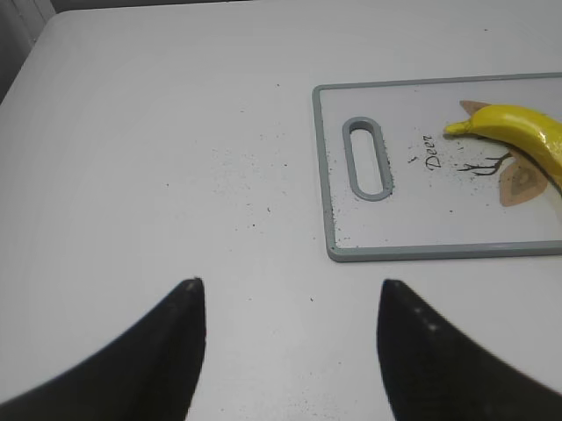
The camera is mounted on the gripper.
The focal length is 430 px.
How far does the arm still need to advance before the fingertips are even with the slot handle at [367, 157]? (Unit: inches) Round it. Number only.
12
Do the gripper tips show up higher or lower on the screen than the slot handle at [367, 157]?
lower
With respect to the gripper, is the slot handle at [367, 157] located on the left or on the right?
right
